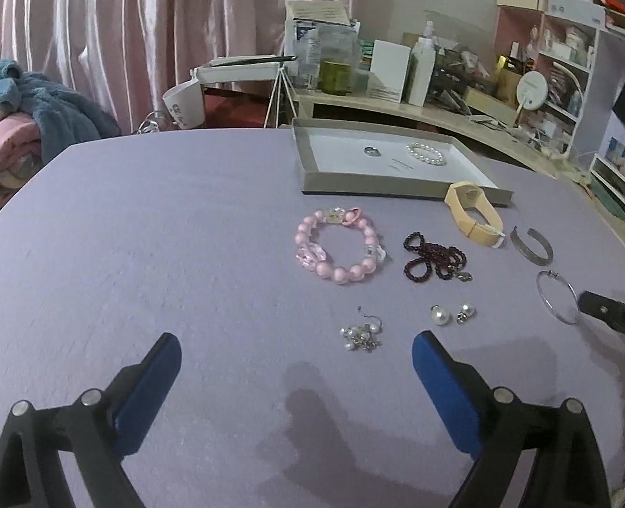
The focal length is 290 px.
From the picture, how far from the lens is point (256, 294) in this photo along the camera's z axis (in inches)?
8.14

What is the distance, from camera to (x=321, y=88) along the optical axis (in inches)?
28.81

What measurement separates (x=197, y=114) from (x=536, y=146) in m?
1.076

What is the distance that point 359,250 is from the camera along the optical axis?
0.252m

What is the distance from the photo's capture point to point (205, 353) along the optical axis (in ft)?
0.551

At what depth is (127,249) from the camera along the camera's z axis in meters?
0.225

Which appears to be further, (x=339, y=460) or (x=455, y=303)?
(x=455, y=303)

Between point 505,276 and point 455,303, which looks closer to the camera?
point 455,303

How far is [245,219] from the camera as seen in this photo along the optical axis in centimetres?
26.9

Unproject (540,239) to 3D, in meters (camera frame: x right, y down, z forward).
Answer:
(0.305, -0.020, 0.302)

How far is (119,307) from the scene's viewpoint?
0.182 metres

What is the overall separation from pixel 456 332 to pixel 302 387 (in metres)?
0.122

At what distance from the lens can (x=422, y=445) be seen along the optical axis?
0.135 metres

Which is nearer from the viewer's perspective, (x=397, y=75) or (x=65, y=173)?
(x=65, y=173)

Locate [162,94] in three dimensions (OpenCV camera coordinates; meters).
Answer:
(-0.547, -0.592, 0.860)

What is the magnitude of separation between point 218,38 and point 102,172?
2.654ft

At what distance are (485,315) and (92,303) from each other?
0.318 m

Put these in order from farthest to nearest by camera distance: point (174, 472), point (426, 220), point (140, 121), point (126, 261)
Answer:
point (140, 121)
point (426, 220)
point (126, 261)
point (174, 472)

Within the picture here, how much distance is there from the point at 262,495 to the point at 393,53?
0.952 metres

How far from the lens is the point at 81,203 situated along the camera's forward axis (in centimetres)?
27.2

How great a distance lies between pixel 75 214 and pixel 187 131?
0.824 ft

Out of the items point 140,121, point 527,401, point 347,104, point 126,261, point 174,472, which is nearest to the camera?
point 174,472

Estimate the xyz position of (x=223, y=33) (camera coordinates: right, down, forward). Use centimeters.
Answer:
(-30.3, -78.4, 78.4)
